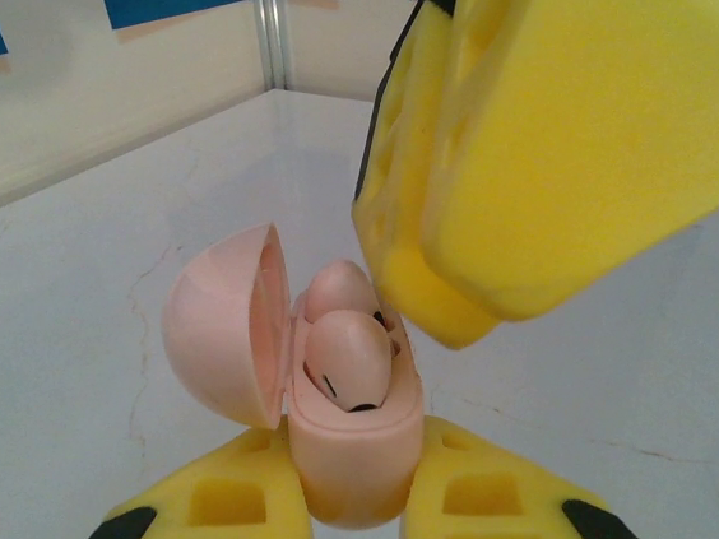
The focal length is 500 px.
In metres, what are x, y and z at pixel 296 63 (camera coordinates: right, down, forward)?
(-0.104, -0.342, 0.820)

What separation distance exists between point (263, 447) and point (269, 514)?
16 millimetres

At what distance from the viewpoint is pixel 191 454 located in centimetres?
25.7

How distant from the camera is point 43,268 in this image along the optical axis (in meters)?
0.401

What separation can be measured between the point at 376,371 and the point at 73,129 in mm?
627

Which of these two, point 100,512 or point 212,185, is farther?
point 212,185

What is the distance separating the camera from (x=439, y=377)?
0.294 m

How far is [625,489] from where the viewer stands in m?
0.234

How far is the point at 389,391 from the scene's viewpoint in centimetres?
7.2

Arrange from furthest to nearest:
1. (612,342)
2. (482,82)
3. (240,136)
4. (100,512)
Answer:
1. (240,136)
2. (612,342)
3. (100,512)
4. (482,82)

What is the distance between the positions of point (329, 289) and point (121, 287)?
33.7 cm

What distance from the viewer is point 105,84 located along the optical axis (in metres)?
0.591

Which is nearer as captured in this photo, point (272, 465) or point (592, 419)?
point (272, 465)

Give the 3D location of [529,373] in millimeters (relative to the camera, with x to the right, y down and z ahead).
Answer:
(99, 61, 293)

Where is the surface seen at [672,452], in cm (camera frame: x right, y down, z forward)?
(15.4, 9.1, 24.9)

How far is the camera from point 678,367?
0.292 meters

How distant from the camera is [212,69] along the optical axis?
2.379 feet

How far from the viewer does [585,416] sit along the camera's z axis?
10.54 inches

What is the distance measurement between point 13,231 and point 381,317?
490mm

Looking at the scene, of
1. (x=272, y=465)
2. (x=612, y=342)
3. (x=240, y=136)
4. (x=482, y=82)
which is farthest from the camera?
(x=240, y=136)

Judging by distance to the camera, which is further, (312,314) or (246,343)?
(312,314)
